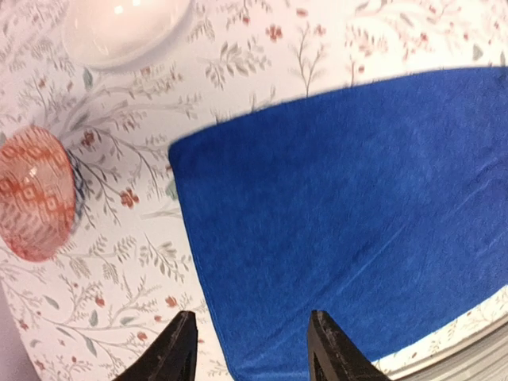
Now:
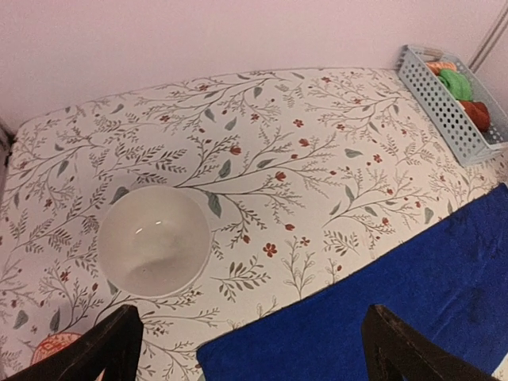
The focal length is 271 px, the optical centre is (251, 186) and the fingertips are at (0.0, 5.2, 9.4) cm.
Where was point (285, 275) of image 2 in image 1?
[290, 63]
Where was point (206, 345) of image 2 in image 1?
[181, 141]
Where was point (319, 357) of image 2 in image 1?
[324, 176]
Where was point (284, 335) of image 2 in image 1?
[281, 136]
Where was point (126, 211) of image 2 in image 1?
out of view
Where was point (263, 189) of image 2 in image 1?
out of view
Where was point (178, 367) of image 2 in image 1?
[147, 168]
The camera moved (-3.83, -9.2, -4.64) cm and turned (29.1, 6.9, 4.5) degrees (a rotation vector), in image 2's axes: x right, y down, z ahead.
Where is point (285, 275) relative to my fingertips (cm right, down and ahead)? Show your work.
Same point in image 1: (290, 63)
Lens distortion: too large to triangulate
Estimated depth: about 30.6 cm
Right of the camera: about 4.0 cm
Down from the camera: about 10.5 cm
Offset = (right, down, depth) - fingertips = (4.0, 10.5, 30.6) - (0.0, 5.2, 9.4) = (4.0, 5.3, 21.2) cm
Between the fingers? no
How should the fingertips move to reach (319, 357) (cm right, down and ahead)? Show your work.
Same point in image 1: (324, 176)
Lens distortion: too large to triangulate
Estimated depth: about 25.9 cm
Right of the camera: about 7.7 cm
Down from the camera: about 19.4 cm
Offset = (right, down, depth) - fingertips = (7.7, 19.4, 25.9) - (0.0, 5.2, 9.4) = (7.7, 14.2, 16.5) cm
Between the fingers? no
